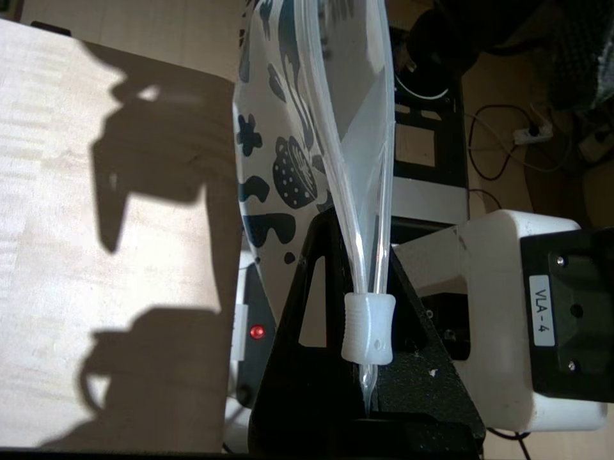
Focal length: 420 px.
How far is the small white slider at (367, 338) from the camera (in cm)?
7.0
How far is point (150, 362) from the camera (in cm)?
24.6
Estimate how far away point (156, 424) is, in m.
0.24
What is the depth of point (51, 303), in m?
0.23
